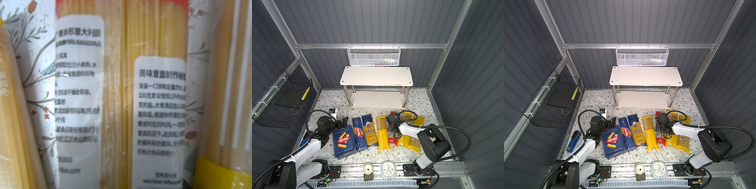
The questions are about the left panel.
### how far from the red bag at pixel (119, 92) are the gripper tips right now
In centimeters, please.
6.3 centimeters

